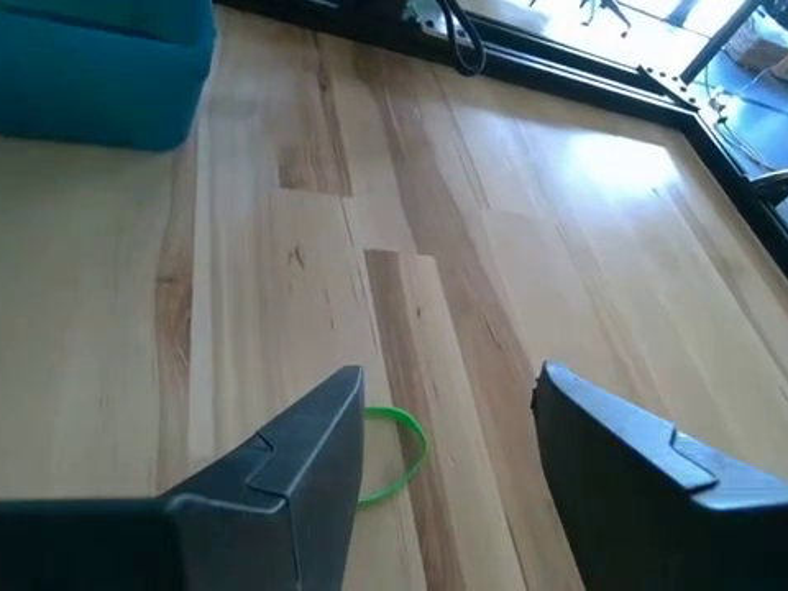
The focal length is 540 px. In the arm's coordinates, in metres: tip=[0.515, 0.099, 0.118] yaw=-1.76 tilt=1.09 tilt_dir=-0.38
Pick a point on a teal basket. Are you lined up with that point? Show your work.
Teal basket: pixel (69, 71)
Where the gripper would land if lowered straight down: (320, 544)
Gap right in the picture ≈ -0.141 m
Gap up in the picture ≈ 0.164 m
Picture right, in the arm's axes = (cos(yaw), sin(yaw)) = (cos(-1.76), sin(-1.76)) = (-0.188, -0.982)
Picture up, in the arm's axes = (-sin(yaw), cos(yaw)) = (0.982, -0.188)
Move = gap right × picture right + gap up × picture up = -0.141 × (-0.188, -0.982) + 0.164 × (0.982, -0.188) = (0.188, 0.108) m
Target = tip + move = (0.515, 0.099) + (0.188, 0.108) = (0.703, 0.207) m
Length of the move = √(0.188² + 0.108²) = 0.217 m
Lined up (within 0.02 m)? 0.217 ≥ 0.02, so no
